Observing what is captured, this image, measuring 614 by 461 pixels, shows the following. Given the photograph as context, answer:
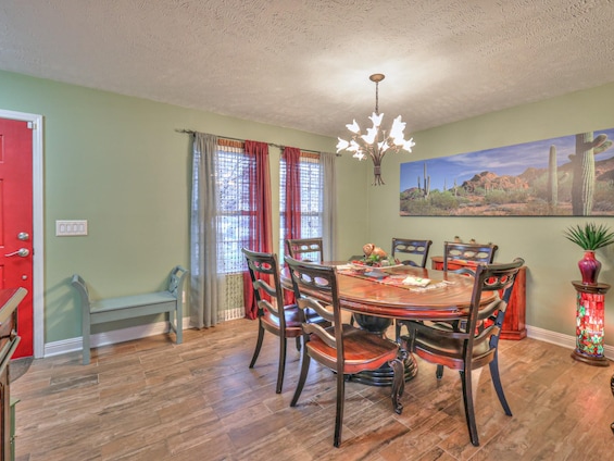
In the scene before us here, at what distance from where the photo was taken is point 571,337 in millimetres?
3090

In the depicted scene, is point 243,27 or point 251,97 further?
point 251,97

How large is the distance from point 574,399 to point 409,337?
1314mm

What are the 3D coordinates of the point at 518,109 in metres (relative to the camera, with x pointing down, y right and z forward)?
(-1.33, 2.33, 3.42)

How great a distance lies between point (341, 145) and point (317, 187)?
1.82 m

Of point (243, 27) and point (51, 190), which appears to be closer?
point (243, 27)

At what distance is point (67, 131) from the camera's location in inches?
117

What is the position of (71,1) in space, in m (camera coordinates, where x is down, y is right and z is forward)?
(-1.33, -1.37, 1.84)

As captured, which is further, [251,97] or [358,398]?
[251,97]

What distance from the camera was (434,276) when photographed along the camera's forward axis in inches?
100

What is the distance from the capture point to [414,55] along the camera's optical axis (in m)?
2.40

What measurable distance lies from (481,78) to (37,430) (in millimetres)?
4143

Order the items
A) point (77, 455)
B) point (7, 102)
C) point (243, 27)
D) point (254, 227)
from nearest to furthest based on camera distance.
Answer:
1. point (77, 455)
2. point (243, 27)
3. point (7, 102)
4. point (254, 227)

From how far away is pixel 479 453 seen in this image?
1.69 m

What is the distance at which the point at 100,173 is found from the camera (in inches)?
123

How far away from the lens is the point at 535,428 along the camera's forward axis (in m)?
1.88

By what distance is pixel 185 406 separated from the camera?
2148mm

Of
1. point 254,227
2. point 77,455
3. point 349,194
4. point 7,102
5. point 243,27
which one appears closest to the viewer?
point 77,455

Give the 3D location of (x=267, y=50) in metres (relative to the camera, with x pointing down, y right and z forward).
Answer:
(-1.34, -0.29, 2.35)

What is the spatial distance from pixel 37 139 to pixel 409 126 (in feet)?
13.3

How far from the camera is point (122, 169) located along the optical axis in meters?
3.23

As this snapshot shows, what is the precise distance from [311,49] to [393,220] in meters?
3.03

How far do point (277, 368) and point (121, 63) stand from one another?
2811mm
